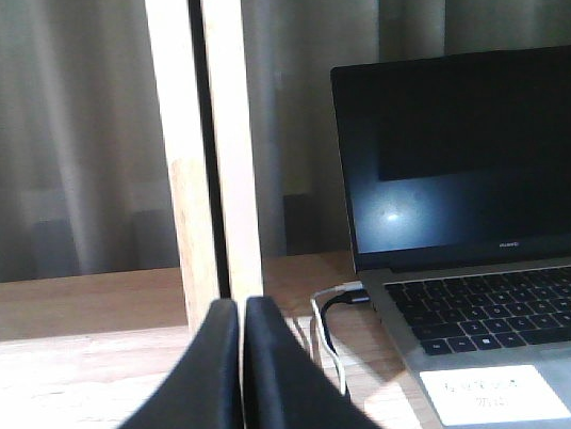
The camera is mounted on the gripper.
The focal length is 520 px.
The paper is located 12.4 inches from the end effector's fingertips.
